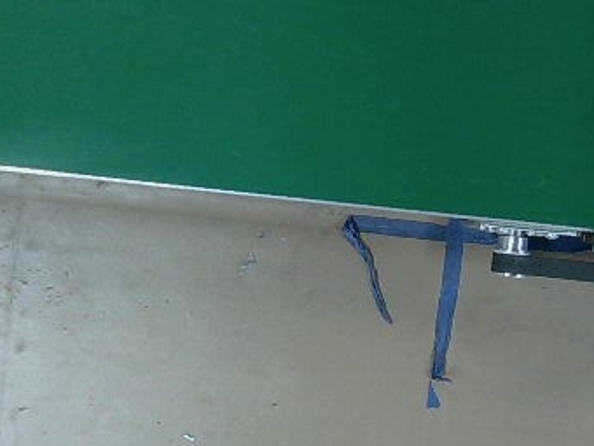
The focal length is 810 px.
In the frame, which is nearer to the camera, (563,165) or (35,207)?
(563,165)

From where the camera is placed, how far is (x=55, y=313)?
1.570 ft

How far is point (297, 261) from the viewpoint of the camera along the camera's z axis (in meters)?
0.471

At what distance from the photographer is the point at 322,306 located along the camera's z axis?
0.470 metres

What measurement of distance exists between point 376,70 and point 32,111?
171 millimetres

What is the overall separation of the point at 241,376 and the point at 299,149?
0.150 meters

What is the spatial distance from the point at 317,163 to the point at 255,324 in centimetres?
12.1

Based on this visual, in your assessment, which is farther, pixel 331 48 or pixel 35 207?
pixel 35 207

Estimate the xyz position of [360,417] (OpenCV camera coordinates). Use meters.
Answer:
(0.037, 0.114, 0.468)

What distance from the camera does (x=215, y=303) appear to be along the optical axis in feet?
1.553

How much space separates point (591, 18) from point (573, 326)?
6.90 inches

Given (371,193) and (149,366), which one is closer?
(371,193)

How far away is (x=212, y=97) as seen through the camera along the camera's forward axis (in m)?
0.401

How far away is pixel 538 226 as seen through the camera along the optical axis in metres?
0.390

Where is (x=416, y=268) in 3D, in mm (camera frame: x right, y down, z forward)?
(70, 26, 467)

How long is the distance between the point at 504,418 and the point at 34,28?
332mm

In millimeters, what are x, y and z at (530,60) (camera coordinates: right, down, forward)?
(114, -79, 393)

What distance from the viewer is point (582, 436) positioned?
0.461 meters

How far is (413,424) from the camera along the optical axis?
467 millimetres

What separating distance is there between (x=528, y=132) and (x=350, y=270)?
0.133 metres

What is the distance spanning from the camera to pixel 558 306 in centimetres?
46.2
